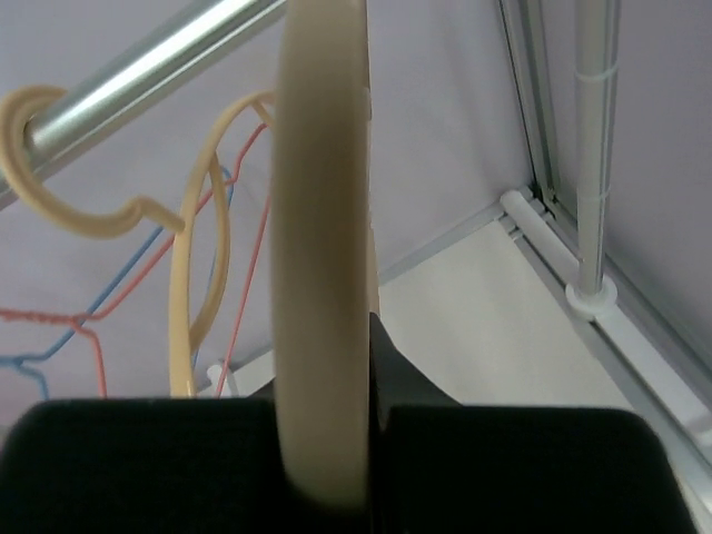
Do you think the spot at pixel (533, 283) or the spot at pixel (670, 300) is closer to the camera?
spot at pixel (670, 300)
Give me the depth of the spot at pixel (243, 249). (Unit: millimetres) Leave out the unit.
538
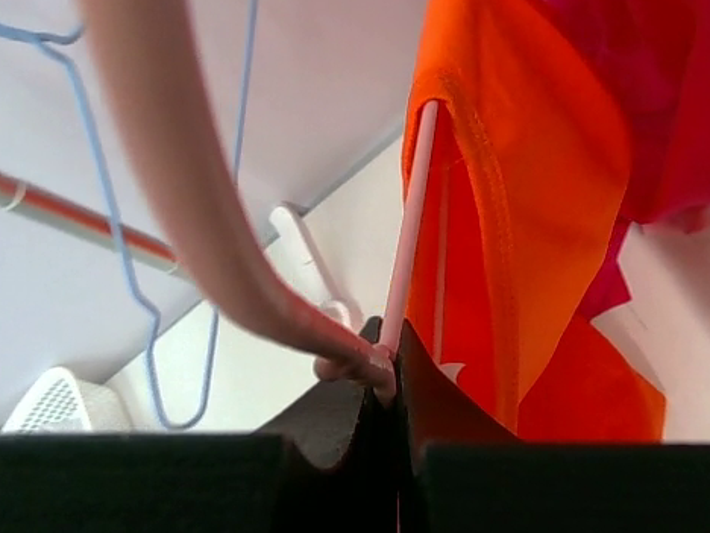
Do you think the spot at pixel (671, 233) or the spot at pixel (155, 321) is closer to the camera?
spot at pixel (671, 233)
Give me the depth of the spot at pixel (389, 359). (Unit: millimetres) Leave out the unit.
118
